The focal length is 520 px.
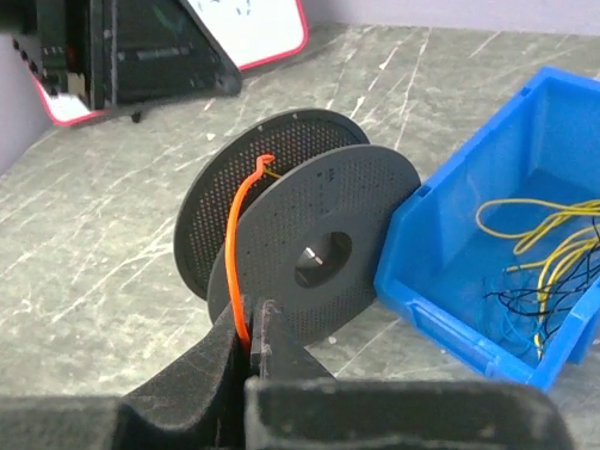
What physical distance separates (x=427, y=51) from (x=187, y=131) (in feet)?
1.134

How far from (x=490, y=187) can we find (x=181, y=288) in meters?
0.330

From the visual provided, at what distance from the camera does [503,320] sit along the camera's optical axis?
0.442 metres

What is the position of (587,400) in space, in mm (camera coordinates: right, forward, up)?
(217, 392, -133)

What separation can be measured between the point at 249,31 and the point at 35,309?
1.530ft

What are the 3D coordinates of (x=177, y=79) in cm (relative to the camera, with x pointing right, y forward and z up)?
(-5.9, 24.9, 7.0)

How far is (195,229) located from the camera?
39.1cm

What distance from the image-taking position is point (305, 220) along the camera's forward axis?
1.208 feet

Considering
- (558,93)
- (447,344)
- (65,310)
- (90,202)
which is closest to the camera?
(447,344)

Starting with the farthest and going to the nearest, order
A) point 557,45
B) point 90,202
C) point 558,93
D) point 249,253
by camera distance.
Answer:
point 90,202 > point 557,45 > point 558,93 > point 249,253

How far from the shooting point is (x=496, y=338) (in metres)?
0.436

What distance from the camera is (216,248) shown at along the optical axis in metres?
0.397

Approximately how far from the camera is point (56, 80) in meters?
0.212

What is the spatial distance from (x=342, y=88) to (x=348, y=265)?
1.152ft

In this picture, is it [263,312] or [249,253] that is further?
[249,253]

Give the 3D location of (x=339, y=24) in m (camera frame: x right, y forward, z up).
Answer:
(0.059, 0.810, 0.307)

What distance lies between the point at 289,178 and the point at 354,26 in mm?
535

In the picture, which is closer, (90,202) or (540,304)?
(540,304)

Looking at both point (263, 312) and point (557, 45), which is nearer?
point (263, 312)

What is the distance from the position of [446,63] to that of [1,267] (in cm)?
63.8

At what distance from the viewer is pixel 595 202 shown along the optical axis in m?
0.488

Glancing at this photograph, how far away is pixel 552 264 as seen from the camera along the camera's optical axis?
460 millimetres

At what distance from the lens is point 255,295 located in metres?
0.387
